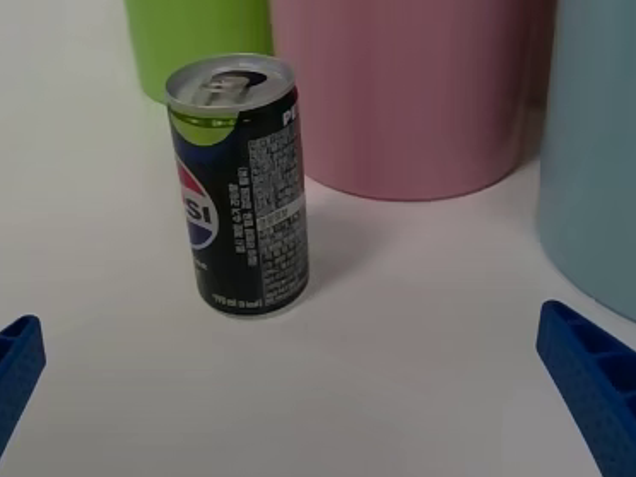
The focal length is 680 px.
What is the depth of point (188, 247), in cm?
34.2
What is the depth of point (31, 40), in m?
0.645
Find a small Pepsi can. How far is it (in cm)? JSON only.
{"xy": [238, 151], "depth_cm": 25.2}
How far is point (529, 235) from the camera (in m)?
0.331
